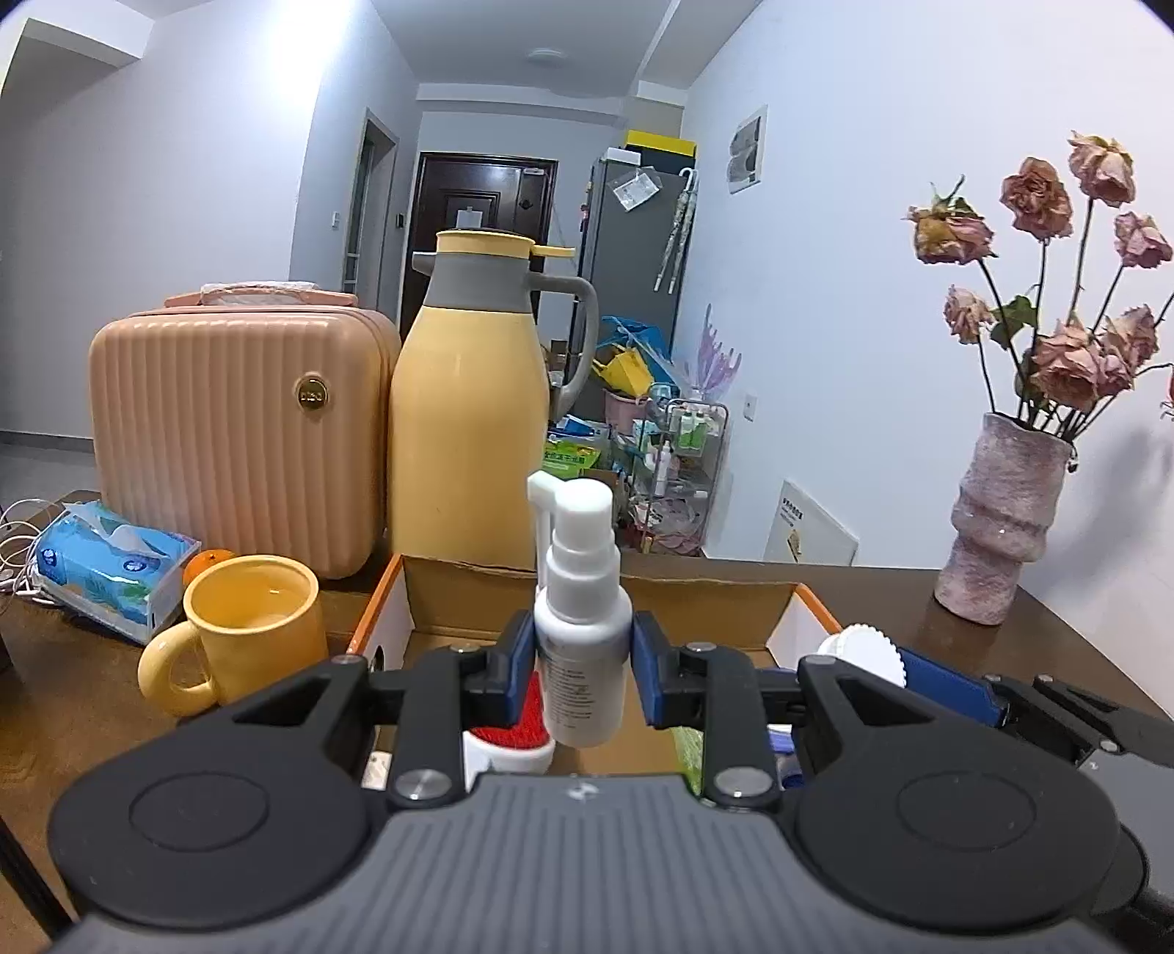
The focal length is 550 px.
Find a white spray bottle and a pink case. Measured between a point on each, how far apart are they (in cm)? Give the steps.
White spray bottle: at (582, 630), depth ≈ 12.9 cm
Pink case: at (235, 425), depth ≈ 38.3 cm
Difference in the image plane ≈ 30.0 cm
Depth difference = 38.3 - 12.9 = 25.4 cm
Distance = sqrt(difference in the image plane^2 + depth difference^2) = sqrt(30.0^2 + 25.4^2) = 39.3 cm
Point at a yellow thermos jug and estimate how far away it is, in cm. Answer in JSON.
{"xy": [469, 410], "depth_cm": 41.4}
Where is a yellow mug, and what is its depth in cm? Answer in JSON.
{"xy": [243, 638], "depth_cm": 26.7}
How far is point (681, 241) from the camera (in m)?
2.767
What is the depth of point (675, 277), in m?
2.844
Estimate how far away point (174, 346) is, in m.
0.350
